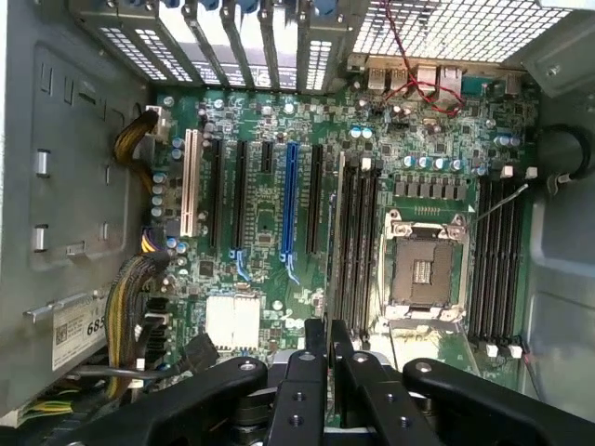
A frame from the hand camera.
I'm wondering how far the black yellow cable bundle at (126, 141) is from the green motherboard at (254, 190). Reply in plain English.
About 10.7 cm apart.
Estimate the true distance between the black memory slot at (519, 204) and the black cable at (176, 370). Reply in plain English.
Approximately 30.2 cm.
